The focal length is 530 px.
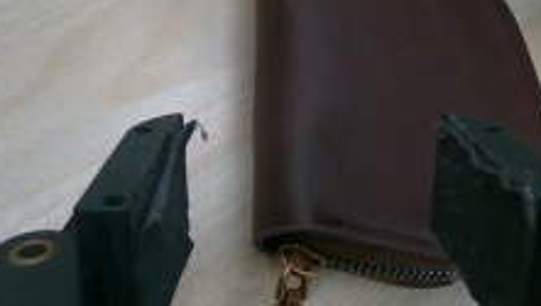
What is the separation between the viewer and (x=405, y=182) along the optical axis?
0.132m

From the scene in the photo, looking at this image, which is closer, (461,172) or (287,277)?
(461,172)

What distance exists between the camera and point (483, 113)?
14.8 centimetres

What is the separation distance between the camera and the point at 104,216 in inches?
2.60

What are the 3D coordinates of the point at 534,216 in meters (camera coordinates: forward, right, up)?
(0.070, 0.035, -0.008)

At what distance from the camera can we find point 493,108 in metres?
0.150

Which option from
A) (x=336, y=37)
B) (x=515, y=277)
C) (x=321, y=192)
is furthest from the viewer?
(x=336, y=37)

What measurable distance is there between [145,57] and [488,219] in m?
0.111

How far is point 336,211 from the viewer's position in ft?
0.406

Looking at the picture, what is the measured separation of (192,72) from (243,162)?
0.106ft

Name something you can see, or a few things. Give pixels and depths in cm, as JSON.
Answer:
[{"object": "pouch", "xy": [388, 55], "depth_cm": 14.8}]

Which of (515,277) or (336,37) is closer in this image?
(515,277)

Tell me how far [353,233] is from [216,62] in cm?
7.1

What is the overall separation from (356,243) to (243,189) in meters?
0.039

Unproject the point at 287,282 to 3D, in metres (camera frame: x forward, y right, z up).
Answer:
(0.131, 0.004, -0.031)

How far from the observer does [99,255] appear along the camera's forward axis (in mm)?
68

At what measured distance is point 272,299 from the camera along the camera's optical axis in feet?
0.457

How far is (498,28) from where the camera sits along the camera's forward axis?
0.546 ft
